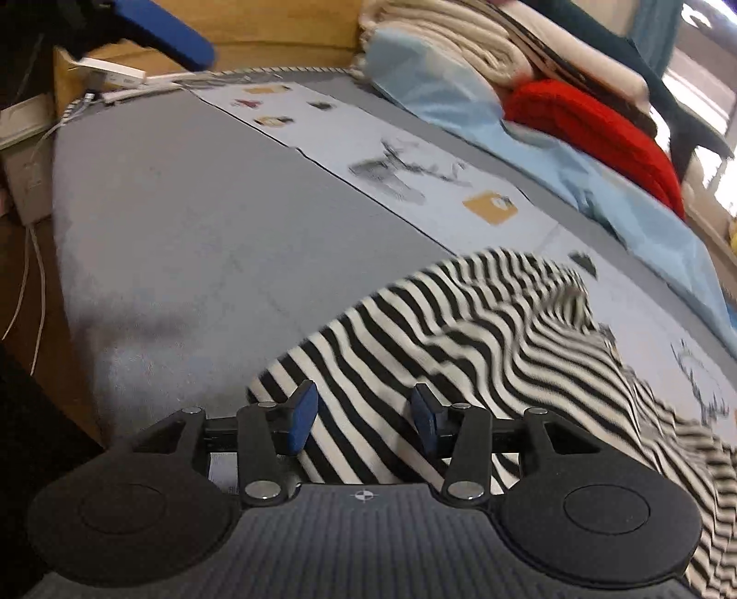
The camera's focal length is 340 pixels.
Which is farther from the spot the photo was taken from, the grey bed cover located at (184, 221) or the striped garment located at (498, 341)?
the grey bed cover

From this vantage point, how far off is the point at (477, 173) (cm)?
59.3 centimeters

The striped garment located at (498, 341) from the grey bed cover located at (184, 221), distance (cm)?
31.7 centimeters

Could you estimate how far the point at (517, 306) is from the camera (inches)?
9.3 inches

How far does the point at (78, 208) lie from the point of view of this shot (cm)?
29.4 centimeters

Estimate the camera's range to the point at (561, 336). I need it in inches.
9.2 inches

